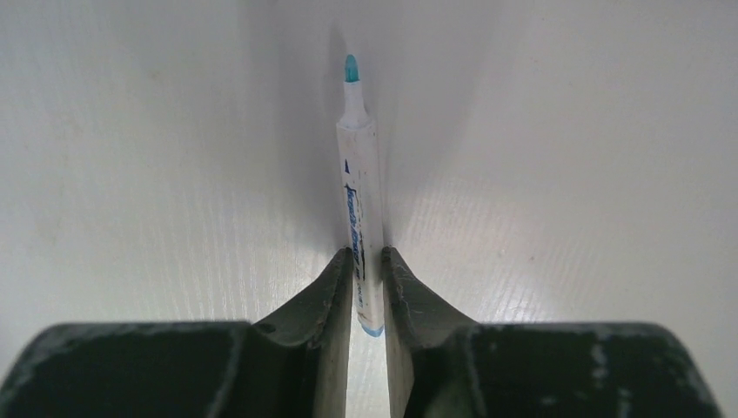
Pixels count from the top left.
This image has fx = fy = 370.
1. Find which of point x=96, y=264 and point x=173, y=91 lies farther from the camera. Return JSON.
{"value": "point x=96, y=264"}
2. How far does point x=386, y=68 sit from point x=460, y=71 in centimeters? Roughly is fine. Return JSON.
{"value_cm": 2}
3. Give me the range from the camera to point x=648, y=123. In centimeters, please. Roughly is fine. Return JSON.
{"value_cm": 12}
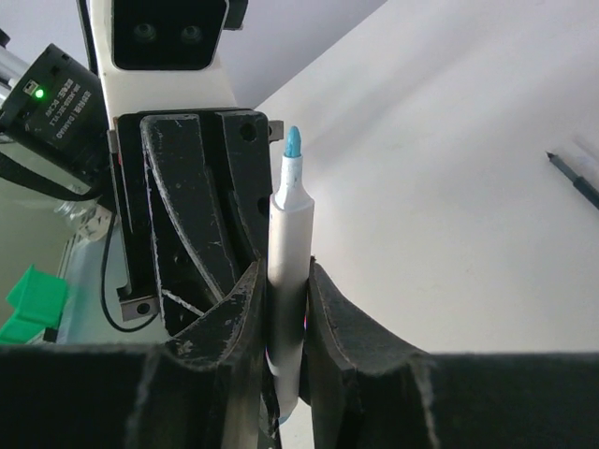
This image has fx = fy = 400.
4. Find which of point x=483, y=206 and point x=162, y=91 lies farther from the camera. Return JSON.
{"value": "point x=483, y=206"}
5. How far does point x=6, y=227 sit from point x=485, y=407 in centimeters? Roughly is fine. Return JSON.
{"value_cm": 273}
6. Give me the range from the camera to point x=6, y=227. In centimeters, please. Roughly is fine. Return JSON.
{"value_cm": 220}
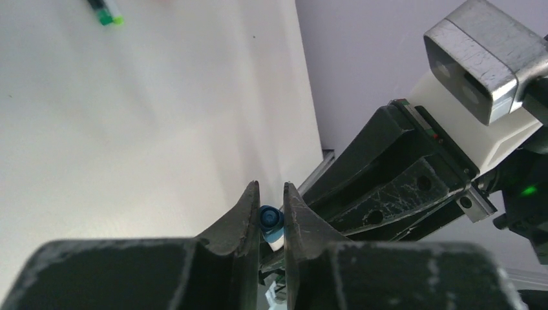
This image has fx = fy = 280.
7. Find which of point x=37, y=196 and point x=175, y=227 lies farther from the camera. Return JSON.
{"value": "point x=175, y=227"}
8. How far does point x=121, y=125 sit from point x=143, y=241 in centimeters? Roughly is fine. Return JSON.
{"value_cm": 24}
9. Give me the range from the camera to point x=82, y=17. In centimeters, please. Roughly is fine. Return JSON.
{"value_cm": 22}
